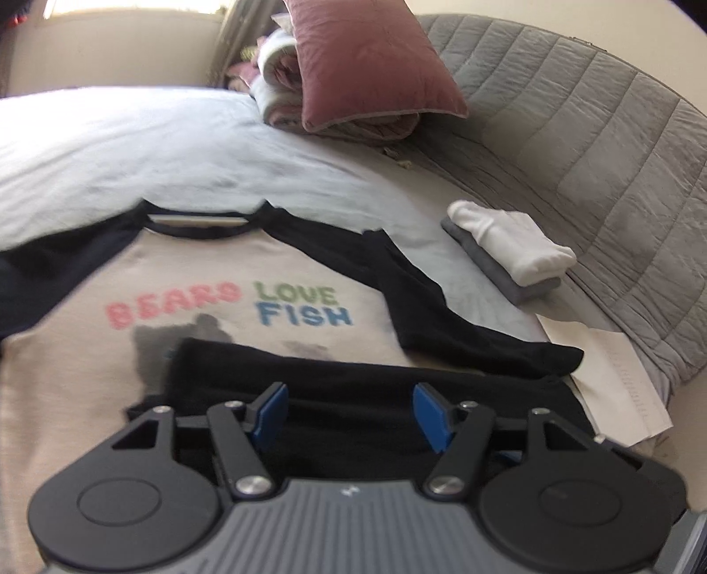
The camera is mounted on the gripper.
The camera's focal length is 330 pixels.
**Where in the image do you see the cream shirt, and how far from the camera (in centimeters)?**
x=80, y=398, 14 cm

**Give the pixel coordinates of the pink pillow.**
x=367, y=66

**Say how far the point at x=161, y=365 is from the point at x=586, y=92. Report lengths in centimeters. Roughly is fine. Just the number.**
103

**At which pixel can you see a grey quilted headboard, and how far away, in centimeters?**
x=597, y=155, 55 cm

